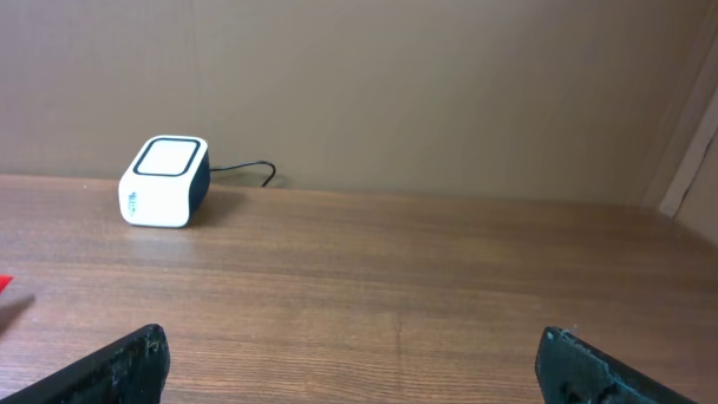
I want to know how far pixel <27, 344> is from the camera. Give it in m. Its depth is about 0.311 m.
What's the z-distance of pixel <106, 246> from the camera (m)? Pixel <106, 246> sits about 0.445 m away.
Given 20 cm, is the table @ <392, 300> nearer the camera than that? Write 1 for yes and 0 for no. 0
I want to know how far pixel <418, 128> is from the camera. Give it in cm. Looks like 59.7 cm.
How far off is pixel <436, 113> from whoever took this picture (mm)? Roughly 587 mm.
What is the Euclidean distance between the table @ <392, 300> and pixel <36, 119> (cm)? It's about 61.1 cm.
